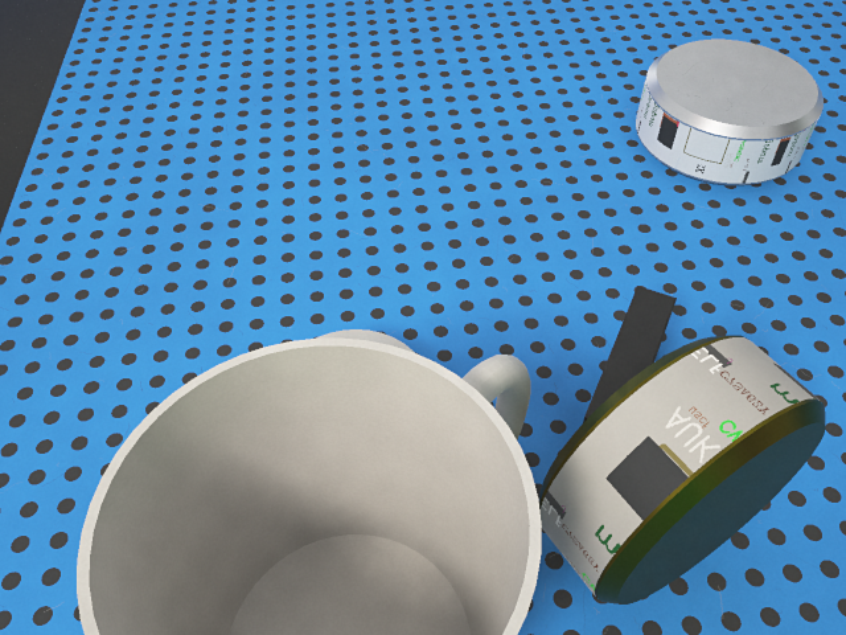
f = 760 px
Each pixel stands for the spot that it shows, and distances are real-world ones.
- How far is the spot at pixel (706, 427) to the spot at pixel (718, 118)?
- 216 millimeters
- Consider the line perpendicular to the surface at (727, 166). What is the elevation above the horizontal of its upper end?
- 0°
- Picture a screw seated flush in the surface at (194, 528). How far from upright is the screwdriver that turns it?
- 85°
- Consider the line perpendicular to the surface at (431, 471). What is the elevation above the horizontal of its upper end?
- 5°
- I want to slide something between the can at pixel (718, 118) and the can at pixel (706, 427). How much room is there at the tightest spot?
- 151 millimeters
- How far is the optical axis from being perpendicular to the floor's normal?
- 50°
